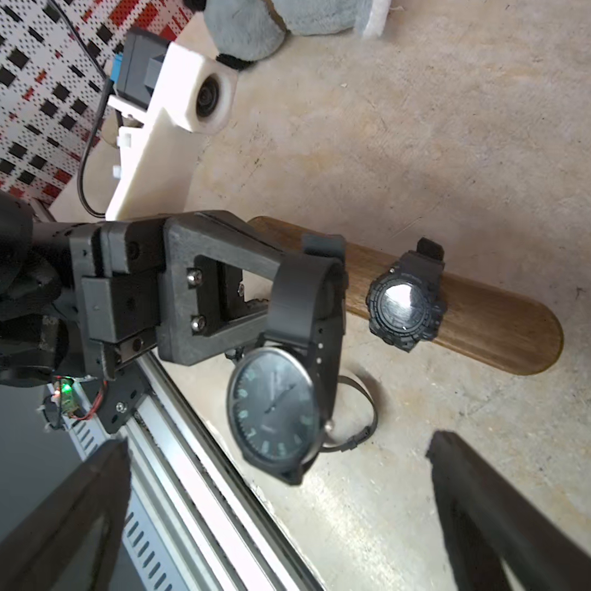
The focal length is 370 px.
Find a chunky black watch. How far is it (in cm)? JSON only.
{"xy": [405, 305], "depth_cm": 26.0}
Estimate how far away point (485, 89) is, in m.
0.383
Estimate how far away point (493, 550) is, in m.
0.071
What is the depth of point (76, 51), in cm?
55.3
